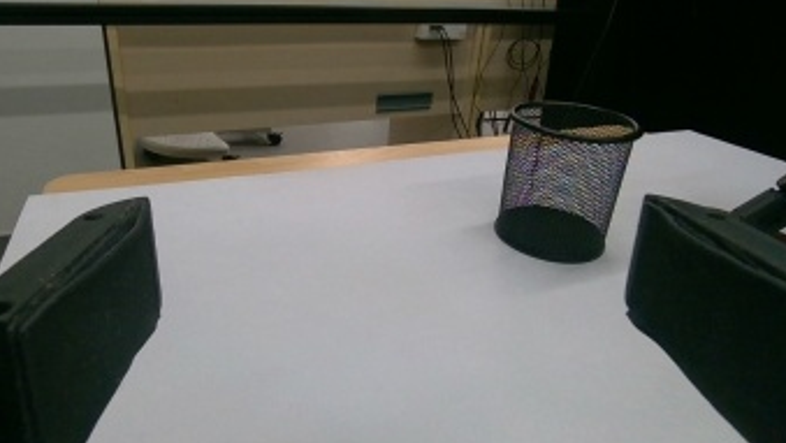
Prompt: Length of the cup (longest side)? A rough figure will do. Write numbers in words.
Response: thirteen centimetres

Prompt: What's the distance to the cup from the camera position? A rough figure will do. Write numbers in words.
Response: thirty-four centimetres

